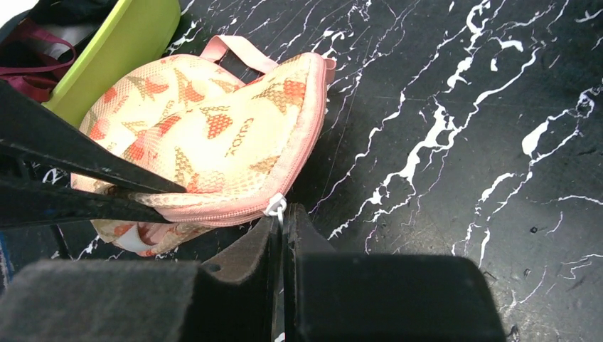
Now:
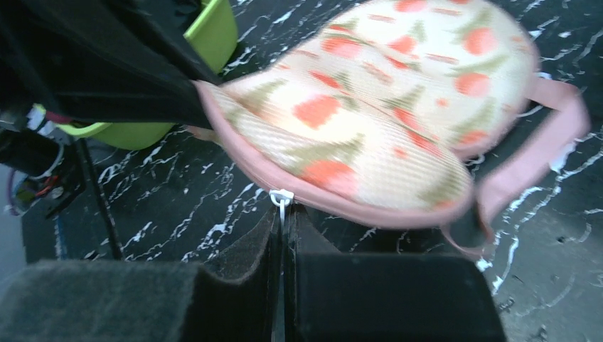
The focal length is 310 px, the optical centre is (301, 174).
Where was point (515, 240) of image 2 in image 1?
[486, 233]
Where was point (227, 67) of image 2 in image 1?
[171, 46]
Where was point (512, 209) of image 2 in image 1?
[483, 199]
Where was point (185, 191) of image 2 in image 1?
hidden
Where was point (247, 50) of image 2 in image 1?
[192, 24]
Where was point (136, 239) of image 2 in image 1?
[88, 250]
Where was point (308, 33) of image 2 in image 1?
[258, 2]
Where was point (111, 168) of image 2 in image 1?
[54, 171]
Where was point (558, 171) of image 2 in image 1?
[530, 154]
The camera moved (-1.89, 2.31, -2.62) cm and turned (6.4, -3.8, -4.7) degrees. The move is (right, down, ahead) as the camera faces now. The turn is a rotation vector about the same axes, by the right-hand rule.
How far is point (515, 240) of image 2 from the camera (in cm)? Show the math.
Match in image 1: (486, 233)
Lens distortion: small
Corrected for the turn = (486, 233) rotated by (-6.4, 3.8, 4.7) degrees = (514, 290)
Parallax in y = 290 - 240 = 50 px
Pixels from centre = 290 - 174 = 116 px
Depth = (focal length × move down - pixels from centre × move ahead) / parallax = (310 × 2.31 - 116 × (-2.62)) / 50 = (716.1 - (-303.92)) / 50 = 1020.02 / 50 = 20.4 cm
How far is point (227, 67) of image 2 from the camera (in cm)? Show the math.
Match in image 1: (171, 46)
Lens distortion: small
Corrected for the turn = (171, 46) rotated by (-6.4, 3.8, 4.7) degrees = (208, 79)
Parallax in x = 208 - 227 = -19 px
Pixels from centre = 208 - 301 = -93 px
Depth = (focal length × move right - pixels from centre × move ahead) / parallax = (310 × (-1.89) - (-93) × (-2.62)) / (-19) = (-585.9 - 243.66) / (-19) = -829.56 / (-19) = 43.7 cm
